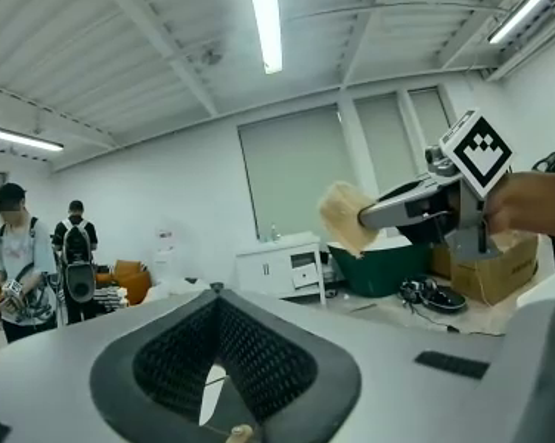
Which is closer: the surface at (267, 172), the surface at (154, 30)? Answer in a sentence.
That would be the surface at (154, 30).
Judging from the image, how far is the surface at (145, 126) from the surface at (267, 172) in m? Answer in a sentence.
That's roughly 2.1 m.
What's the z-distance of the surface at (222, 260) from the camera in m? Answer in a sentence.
It's 3.2 m away.
